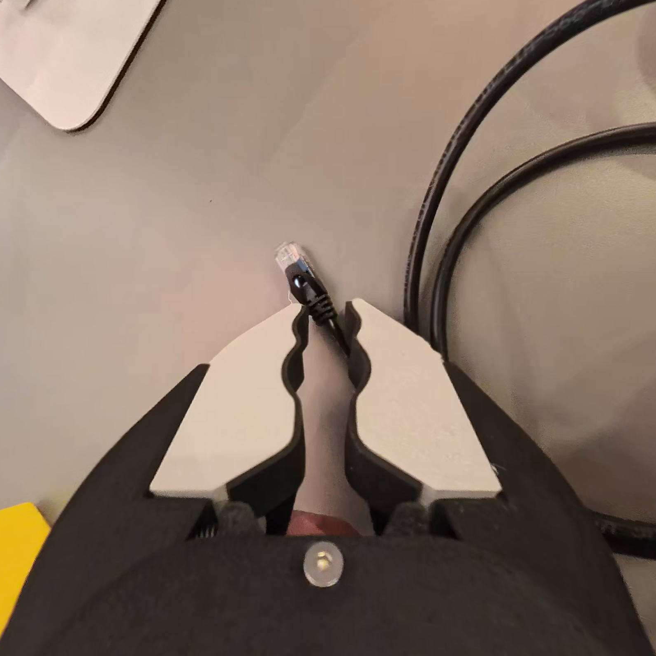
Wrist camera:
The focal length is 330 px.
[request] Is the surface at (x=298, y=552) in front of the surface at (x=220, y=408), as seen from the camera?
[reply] Yes
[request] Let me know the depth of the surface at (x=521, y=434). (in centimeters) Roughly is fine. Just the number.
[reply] 7
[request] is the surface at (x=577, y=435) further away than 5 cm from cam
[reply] Yes
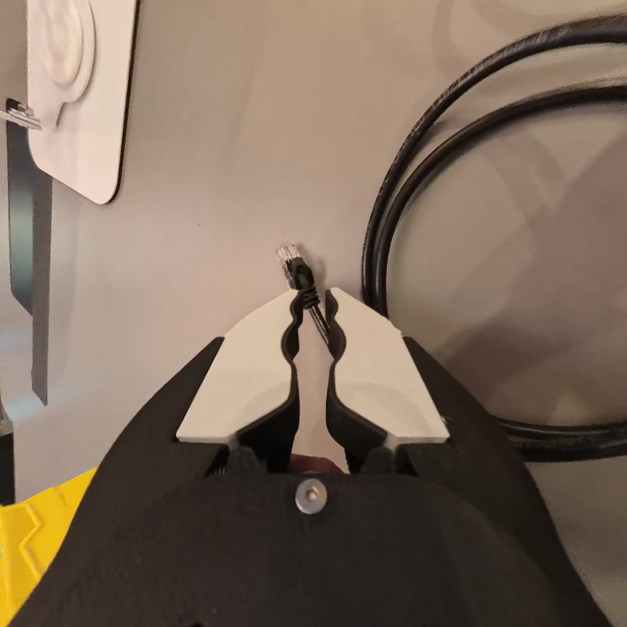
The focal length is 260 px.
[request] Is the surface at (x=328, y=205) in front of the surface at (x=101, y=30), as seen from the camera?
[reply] Yes
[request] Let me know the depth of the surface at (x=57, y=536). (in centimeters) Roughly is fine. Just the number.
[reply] 16
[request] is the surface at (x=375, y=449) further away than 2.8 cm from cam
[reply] Yes
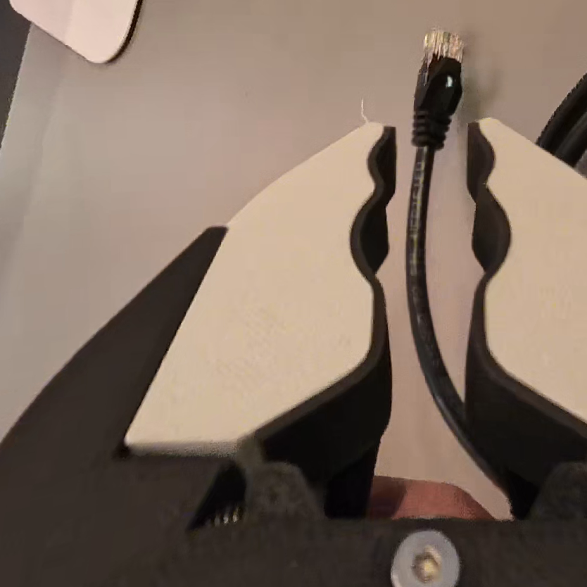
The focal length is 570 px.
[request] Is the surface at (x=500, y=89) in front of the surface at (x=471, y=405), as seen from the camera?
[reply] No
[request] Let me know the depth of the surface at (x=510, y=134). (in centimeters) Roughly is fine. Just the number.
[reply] 11
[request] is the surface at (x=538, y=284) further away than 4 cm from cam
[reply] Yes
